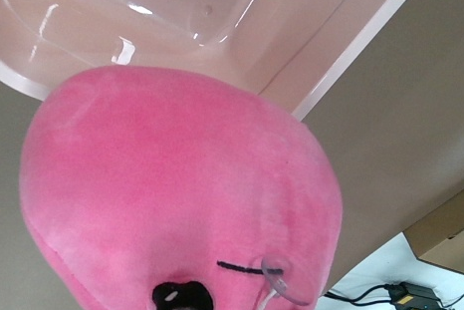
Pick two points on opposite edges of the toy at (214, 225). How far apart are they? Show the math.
True span ~ 15.2 cm
Edge pixels: (60, 275), (338, 186)
Span in pixels = sqrt((338 - 60)**2 + (275 - 186)**2) = 292 px
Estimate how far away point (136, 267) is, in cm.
16.8
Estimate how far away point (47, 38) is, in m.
0.26
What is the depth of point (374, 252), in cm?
70.7
